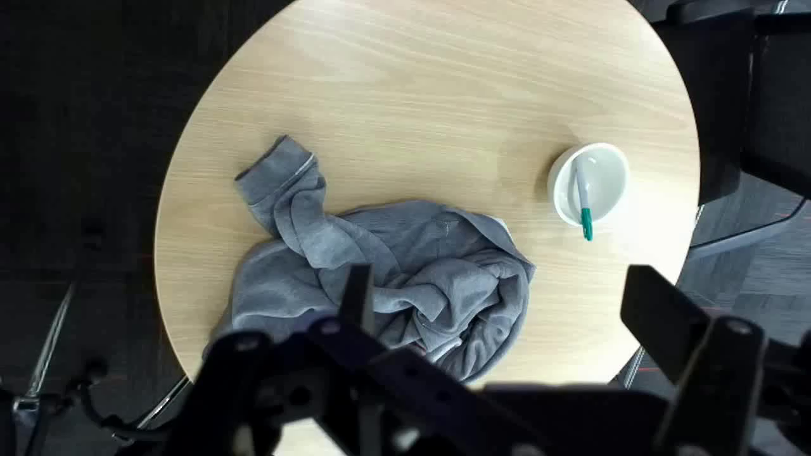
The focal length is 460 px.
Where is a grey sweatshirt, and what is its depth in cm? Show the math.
Location: (452, 270)
Edges: (271, 240), (528, 285)
Span in the image = √((528 − 271)² + (285 − 240)²) = 261 px
Physical span ≈ 38.2 cm
Distance = focal length × physical span / span in the image = 460 × 38.2 / 261 = 67.3 cm
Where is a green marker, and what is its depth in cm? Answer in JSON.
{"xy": [578, 160], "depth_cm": 71.7}
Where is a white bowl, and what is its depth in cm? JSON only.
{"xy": [606, 162], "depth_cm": 71.6}
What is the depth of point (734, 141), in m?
1.27
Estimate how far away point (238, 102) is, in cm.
57.8
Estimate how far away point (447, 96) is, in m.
0.65
